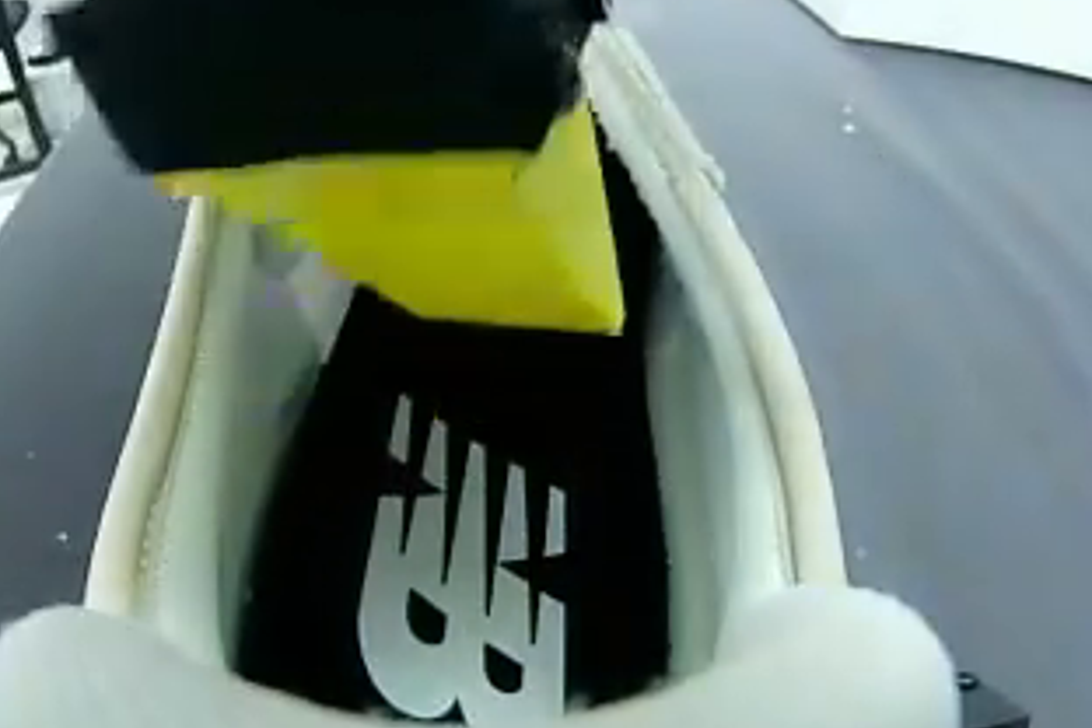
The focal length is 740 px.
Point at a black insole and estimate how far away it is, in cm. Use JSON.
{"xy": [414, 600], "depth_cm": 10.1}
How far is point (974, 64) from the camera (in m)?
0.353
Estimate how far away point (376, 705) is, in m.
0.090
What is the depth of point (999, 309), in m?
0.200
